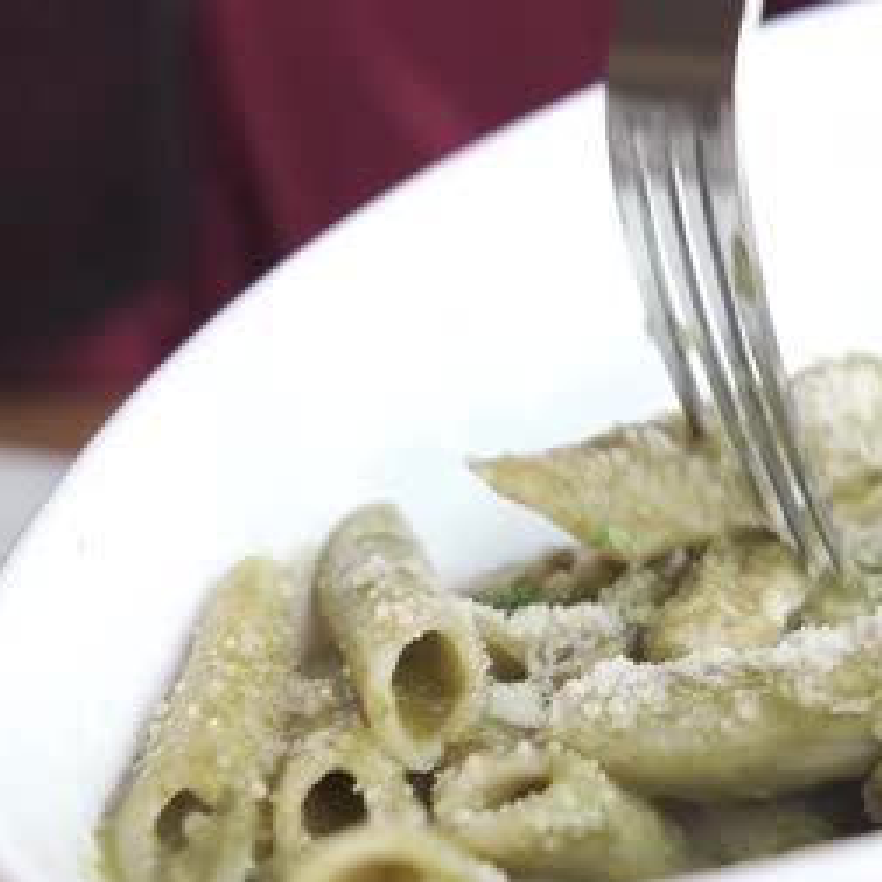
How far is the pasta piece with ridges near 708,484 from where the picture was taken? about 360mm
